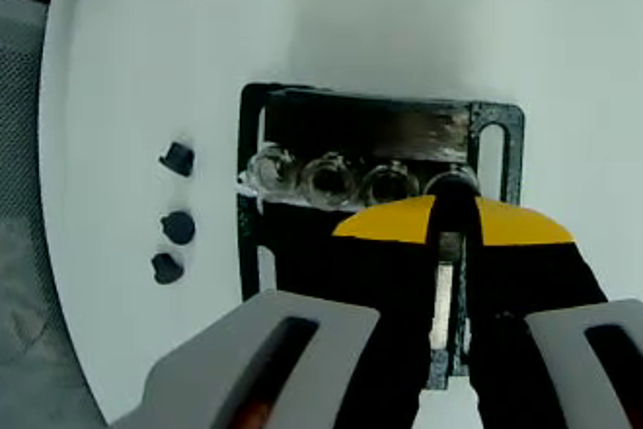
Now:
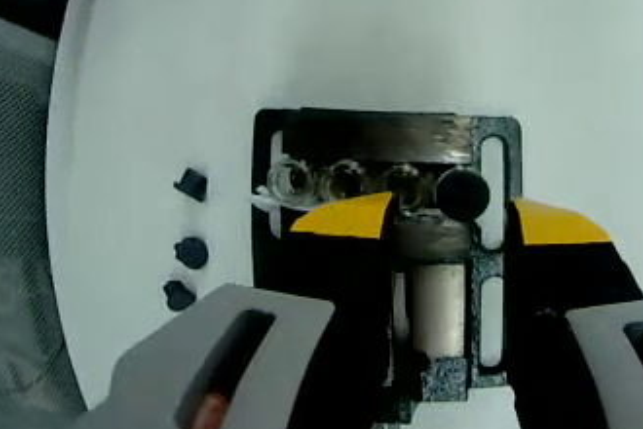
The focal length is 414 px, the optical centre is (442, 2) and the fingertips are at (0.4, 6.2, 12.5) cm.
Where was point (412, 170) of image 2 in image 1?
[401, 169]
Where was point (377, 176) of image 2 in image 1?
[365, 172]
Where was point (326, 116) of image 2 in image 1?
[313, 100]
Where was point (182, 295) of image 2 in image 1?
[169, 268]
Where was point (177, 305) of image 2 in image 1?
[164, 278]
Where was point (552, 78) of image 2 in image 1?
[562, 64]
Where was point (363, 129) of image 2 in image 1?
[352, 121]
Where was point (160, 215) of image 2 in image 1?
[147, 188]
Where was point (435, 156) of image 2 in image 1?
[428, 154]
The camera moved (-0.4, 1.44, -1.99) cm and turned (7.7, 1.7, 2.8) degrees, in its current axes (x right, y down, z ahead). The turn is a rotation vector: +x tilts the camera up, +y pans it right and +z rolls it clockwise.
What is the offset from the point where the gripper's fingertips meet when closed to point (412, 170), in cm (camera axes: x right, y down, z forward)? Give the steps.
Same point in image 1: (401, 169)
Lens distortion: small
With the camera's turn undone = (401, 169) rotated by (-7.7, -1.7, -2.8) degrees = (396, 241)
Parallax in y = 241 − 170 = 71 px
Pixels from centre = 241 − 2 = 239 px
Depth = (focal length × move down − pixels from centre × move ahead) ÷ parallax = (414 × 1.44 − 239 × (-1.99)) ÷ 71 = (596.16 − (-475.61)) ÷ 71 = 1071.77 ÷ 71 = 15.1 cm
Right of the camera ≈ -1.2 cm
Down from the camera ≈ 6.5 cm
Offset = (right, down, depth) − fingertips = (-1.2, 6.5, 15.1) − (0.4, 6.2, 12.5) = (-1.6, 0.3, 2.6) cm
Between the fingers? no
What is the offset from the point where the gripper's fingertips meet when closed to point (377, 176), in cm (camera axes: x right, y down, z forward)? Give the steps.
Same point in image 1: (365, 172)
Lens distortion: large, but it has little effect on this depth
With the camera's turn undone = (365, 172) rotated by (-7.7, -1.7, -2.8) degrees = (357, 247)
Parallax in y = 247 − 176 = 71 px
Pixels from centre = 247 − 2 = 245 px
Depth = (focal length × move down − pixels from centre × move ahead) ÷ parallax = (414 × 1.44 − 245 × (-1.99)) ÷ 71 = (596.16 − (-487.55)) ÷ 71 = 1083.71 ÷ 71 = 15.3 cm
Right of the camera ≈ -2.6 cm
Down from the camera ≈ 6.9 cm
Offset = (right, down, depth) − fingertips = (-2.6, 6.9, 15.3) − (0.4, 6.2, 12.5) = (-3.0, 0.7, 2.8) cm
Between the fingers? no
